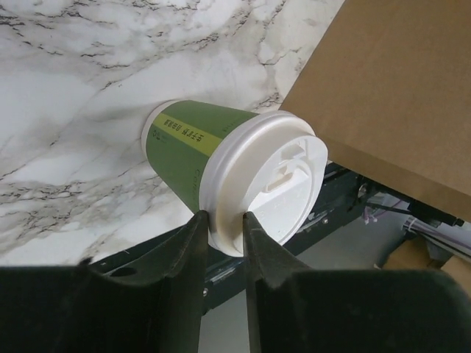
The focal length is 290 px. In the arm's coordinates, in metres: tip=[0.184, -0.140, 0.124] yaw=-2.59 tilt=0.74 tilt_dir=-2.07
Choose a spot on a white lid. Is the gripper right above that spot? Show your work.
White lid: pixel (266, 169)
Where the gripper would land: (178, 178)
Gap right in the picture ≈ 0.015 m
Gap up in the picture ≈ 0.027 m
Picture right, in the arm's axes = (cos(yaw), sin(yaw)) = (cos(-2.59), sin(-2.59)) = (-0.852, -0.524)
Picture up, in the arm's axes = (-sin(yaw), cos(yaw)) = (0.524, -0.852)
Move = gap right × picture right + gap up × picture up = 0.015 × (-0.852, -0.524) + 0.027 × (0.524, -0.852) = (0.001, -0.031) m
New position = tip + move = (0.184, -0.140) + (0.001, -0.031) = (0.185, -0.171) m
Length of the move = √(0.001² + (-0.031)²) = 0.031 m
Lined up (within 0.02 m)? 0.031 ≥ 0.02, so no
